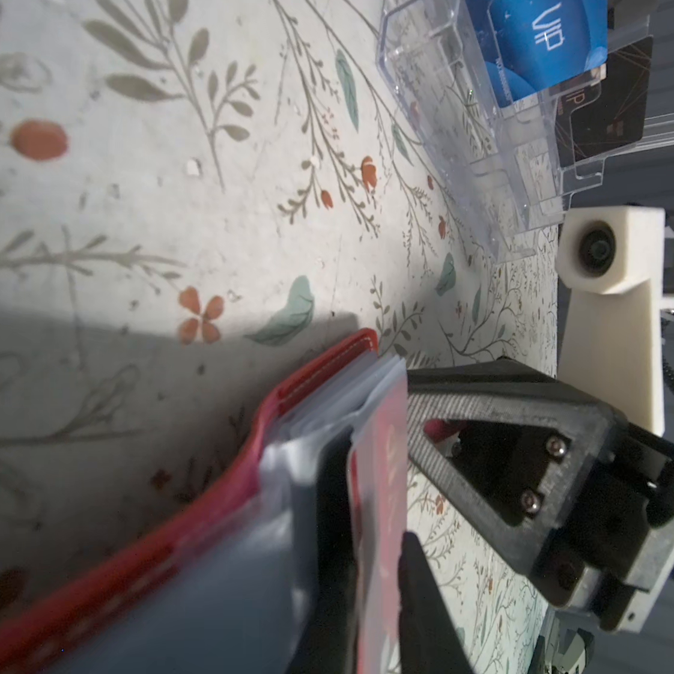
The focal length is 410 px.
Input: In a depth map where nearer surfaces are rendered brighter, which of the blue VIP card at (535, 5) or the black VIP credit card at (595, 128) would appear brighter?
Output: The blue VIP card
Input: Would the blue VIP card at (535, 5) need a longer hook than the black VIP credit card at (595, 128) to pull it in to the camera?
Output: No
Input: Would a person facing the camera need to reach to their right to get the black VIP credit card at (595, 128)?
Output: No
Input: If the gripper swept sideways toward the blue VIP card at (535, 5), which of its sides, right or left, would the gripper reach first, as seen from the camera?
Output: Left
